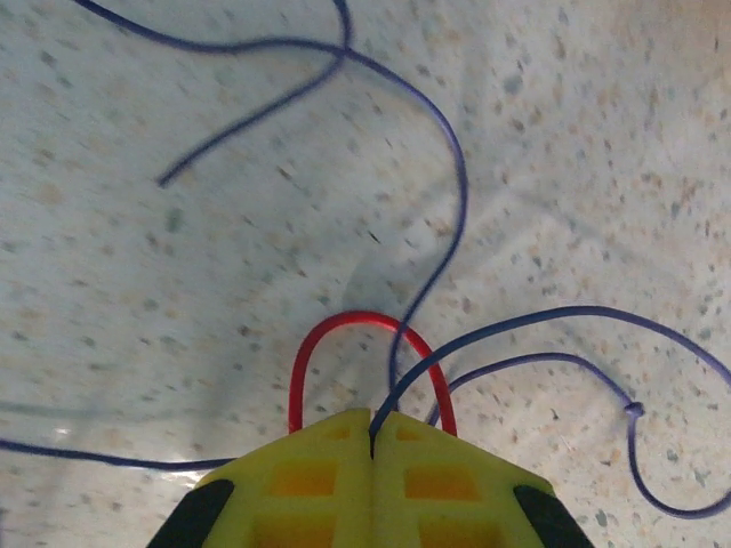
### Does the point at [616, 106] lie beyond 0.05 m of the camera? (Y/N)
Y

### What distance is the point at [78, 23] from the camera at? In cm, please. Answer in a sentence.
Along the camera's viewing axis, the point at [78, 23] is 9.3 cm out.

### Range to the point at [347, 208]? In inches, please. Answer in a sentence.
Measured from the camera, the point at [347, 208] is 4.1 in away.

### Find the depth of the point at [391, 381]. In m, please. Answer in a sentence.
The range from the camera to the point at [391, 381] is 0.110 m.

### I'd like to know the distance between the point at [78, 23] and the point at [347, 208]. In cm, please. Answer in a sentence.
The direct distance between the point at [78, 23] and the point at [347, 208] works out to 6.9 cm.

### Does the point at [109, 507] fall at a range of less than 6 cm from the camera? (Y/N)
N

